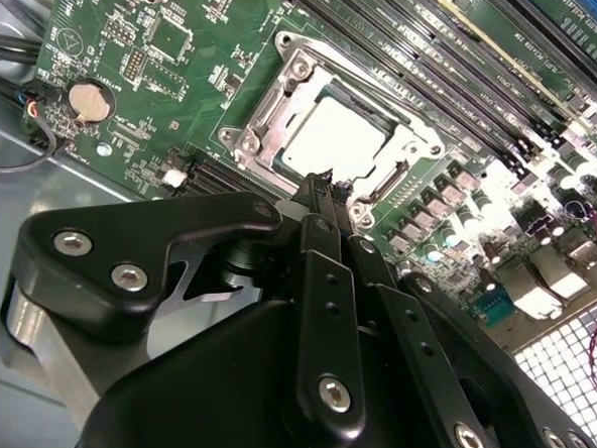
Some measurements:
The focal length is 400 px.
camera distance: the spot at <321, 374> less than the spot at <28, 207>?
Yes.
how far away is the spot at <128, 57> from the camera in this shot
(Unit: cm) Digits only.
18.7
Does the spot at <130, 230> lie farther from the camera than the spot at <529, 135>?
No.
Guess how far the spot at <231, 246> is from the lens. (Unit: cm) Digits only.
10.9
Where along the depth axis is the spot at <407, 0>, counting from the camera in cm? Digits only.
16.8
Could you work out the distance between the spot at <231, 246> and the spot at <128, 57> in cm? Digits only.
13.2
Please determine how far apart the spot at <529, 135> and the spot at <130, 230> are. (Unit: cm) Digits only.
19.3
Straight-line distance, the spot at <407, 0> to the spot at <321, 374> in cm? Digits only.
16.2
